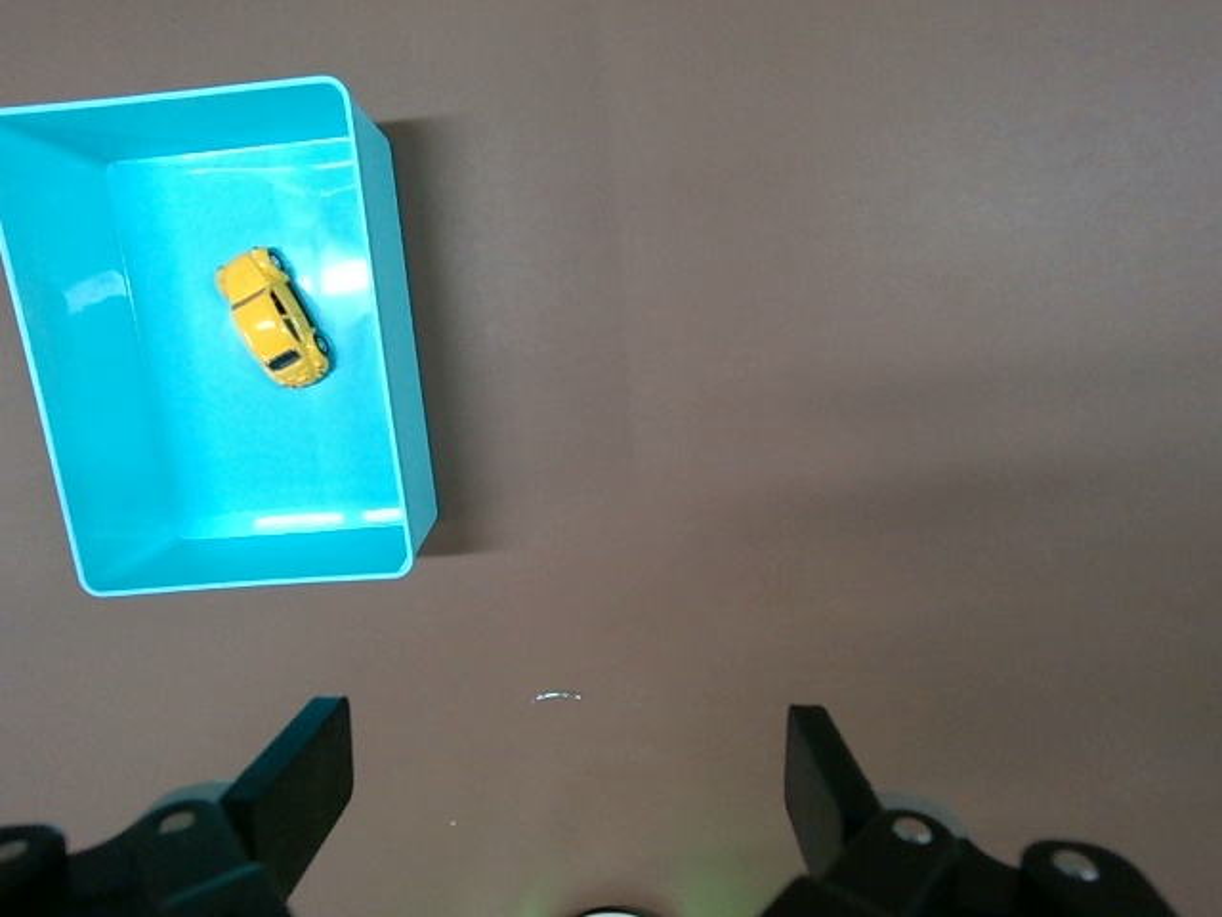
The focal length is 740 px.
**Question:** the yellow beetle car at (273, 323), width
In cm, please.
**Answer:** 5 centimetres or so.

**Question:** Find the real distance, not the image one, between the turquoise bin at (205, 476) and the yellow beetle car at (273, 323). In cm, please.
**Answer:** I'd say 15 centimetres.

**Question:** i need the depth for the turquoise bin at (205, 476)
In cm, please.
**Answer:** That's 60 centimetres.

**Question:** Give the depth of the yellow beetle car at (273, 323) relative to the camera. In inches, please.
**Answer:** The yellow beetle car at (273, 323) sits about 21 inches away.

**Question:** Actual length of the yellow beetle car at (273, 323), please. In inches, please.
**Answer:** Around 4 inches, longest side.

